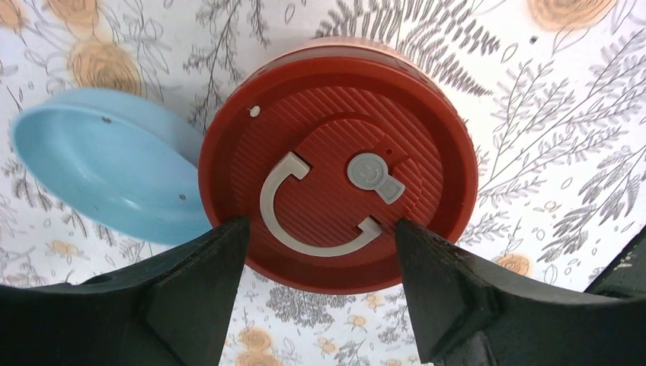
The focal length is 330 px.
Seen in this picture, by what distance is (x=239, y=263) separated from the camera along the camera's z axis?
14.2cm

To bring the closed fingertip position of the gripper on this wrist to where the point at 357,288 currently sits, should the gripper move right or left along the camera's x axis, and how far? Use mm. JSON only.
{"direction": "right", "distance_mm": 19}

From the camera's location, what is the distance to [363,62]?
111 mm

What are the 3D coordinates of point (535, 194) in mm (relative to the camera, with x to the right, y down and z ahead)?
(129, 5, 199)

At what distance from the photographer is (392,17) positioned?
0.510 ft

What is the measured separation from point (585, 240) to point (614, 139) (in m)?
0.072

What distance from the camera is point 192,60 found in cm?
17.3

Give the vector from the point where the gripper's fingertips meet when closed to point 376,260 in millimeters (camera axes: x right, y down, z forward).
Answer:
(28, 17, 10)

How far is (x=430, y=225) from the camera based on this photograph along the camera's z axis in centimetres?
14.7

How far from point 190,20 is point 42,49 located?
8.8 centimetres

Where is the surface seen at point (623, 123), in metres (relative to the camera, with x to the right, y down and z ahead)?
(0.159, -0.033, 0.173)

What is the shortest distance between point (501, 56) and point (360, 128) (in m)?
0.092

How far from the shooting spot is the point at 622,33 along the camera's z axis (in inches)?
5.96

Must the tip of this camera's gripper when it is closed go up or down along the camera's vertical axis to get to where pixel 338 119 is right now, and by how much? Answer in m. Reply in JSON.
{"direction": "up", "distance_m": 0.044}

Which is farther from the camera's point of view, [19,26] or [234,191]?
[19,26]

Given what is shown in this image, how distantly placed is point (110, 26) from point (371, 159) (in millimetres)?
152

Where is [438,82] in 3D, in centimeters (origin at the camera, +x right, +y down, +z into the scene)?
(5.9, -5.4, 17.0)

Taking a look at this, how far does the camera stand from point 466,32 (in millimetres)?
156

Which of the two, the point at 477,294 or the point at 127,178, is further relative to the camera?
the point at 127,178

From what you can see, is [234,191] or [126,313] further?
[234,191]

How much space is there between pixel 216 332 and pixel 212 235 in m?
0.033

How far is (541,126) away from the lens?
177 mm

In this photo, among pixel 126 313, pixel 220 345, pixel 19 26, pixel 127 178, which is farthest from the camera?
pixel 127 178

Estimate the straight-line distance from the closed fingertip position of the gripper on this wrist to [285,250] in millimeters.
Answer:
23

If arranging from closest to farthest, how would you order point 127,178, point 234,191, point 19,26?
point 234,191 < point 19,26 < point 127,178

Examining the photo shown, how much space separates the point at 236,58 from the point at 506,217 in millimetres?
188

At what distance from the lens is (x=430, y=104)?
115 millimetres
